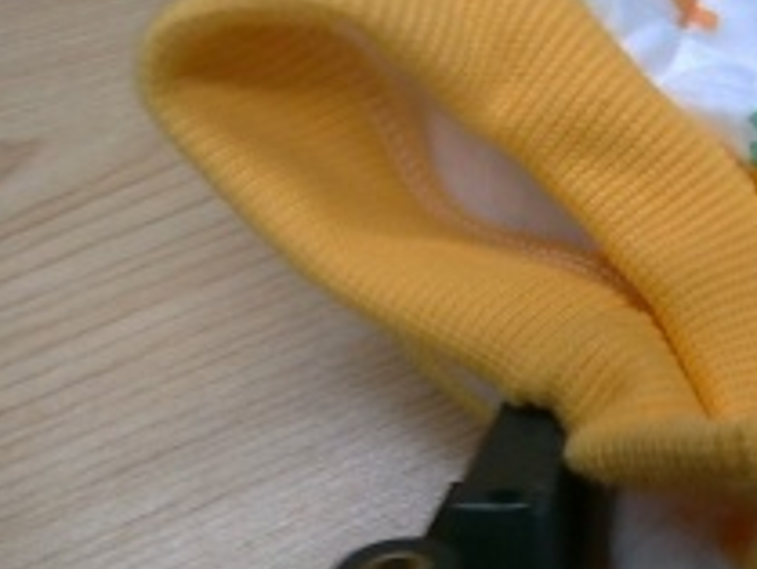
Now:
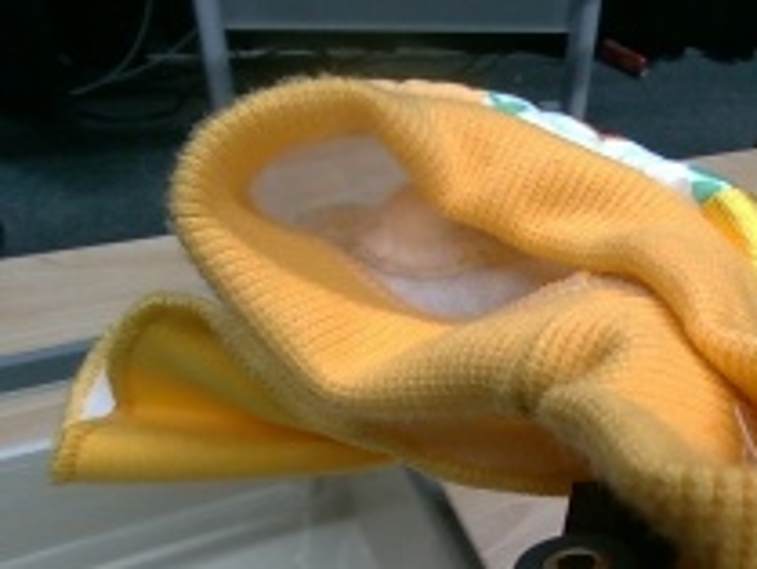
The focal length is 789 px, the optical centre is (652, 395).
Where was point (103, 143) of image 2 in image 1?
out of view
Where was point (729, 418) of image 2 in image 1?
moved
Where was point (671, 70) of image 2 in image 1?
out of view
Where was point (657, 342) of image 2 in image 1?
moved
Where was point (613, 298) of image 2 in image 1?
moved
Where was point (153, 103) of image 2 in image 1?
out of view
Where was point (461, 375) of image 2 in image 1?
moved
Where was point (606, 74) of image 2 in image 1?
out of view
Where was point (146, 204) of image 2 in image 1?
out of view
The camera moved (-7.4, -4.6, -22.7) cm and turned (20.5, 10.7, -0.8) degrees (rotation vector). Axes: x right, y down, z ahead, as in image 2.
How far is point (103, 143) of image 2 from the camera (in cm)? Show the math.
In image 1: out of view, so can't triangulate
Estimated depth ≈ 151.5 cm
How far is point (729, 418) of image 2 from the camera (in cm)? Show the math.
In image 1: it moved, so can't triangulate
Estimated depth ≈ 8.5 cm
